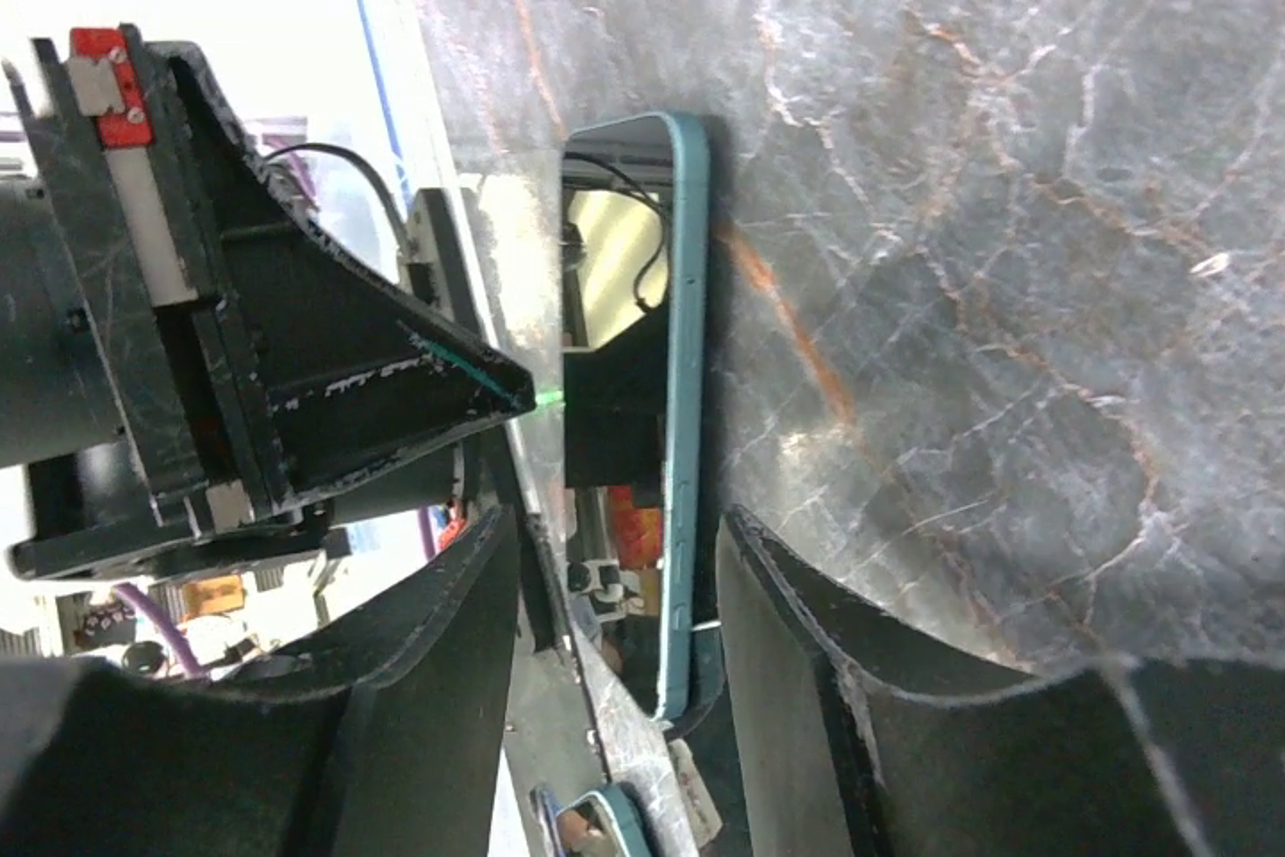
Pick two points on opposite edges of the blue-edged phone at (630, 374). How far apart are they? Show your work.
Real size ≈ 14.4 cm
Edge pixels: (622, 680), (637, 117)
Size in pixels = √((637 − 622)² + (680 − 117)²) = 563 px
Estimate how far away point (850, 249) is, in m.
0.135
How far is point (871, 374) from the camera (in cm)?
13.6
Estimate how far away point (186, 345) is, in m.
0.153
